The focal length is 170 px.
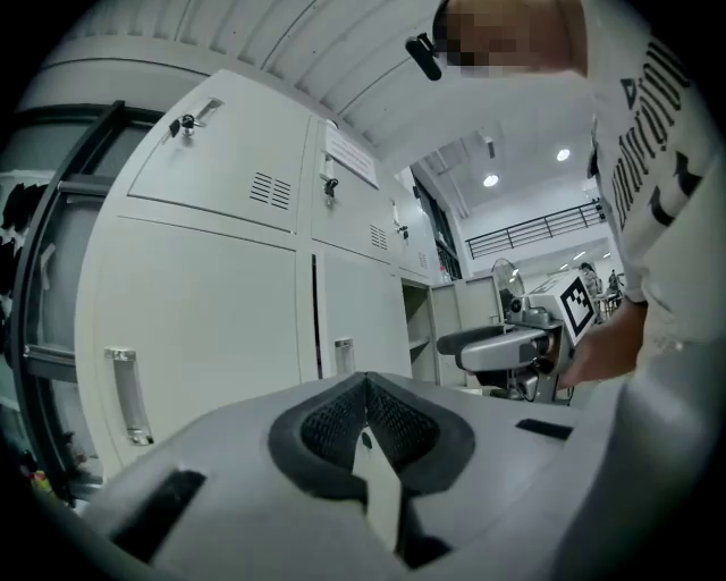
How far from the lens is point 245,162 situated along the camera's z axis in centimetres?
21.5

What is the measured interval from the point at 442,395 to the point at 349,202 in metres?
0.427

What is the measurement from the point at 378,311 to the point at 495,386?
10.42 inches

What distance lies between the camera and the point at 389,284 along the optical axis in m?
0.446

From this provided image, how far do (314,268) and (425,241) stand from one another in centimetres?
62.8

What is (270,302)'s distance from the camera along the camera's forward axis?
0.221 meters

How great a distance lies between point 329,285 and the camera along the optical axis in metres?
0.302

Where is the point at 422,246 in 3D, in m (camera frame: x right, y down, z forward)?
(0.255, -0.183, 0.699)

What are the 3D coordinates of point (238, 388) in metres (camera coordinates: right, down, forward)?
(-0.150, 0.120, 0.164)

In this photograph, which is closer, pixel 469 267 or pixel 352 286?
pixel 352 286

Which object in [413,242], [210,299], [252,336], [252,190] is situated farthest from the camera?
[413,242]

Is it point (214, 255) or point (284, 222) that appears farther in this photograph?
point (284, 222)

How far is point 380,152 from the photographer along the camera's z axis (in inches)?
54.91

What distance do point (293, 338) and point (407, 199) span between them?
0.747m

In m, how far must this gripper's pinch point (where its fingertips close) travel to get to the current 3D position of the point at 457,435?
0.072

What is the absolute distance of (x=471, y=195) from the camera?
4.972 metres

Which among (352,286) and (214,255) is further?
(352,286)

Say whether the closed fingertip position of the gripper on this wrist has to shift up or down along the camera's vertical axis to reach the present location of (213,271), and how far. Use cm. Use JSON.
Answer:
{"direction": "up", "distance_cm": 7.5}

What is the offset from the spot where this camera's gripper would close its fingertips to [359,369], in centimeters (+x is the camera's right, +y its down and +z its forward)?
(-1.5, 9.7, 19.7)

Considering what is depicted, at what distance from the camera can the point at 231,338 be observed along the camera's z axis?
0.174m

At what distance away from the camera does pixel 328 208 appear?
1.109 feet

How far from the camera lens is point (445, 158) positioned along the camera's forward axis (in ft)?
12.265

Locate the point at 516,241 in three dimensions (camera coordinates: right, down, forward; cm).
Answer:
(522.9, -165.2, 455.9)

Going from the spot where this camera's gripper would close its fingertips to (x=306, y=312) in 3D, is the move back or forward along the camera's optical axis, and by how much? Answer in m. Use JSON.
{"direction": "forward", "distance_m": 0.148}

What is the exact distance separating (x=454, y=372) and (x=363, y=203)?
28.06 inches

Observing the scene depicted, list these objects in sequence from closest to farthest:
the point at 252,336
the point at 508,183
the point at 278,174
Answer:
the point at 252,336, the point at 278,174, the point at 508,183

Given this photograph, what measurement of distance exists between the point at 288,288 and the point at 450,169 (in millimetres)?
5806
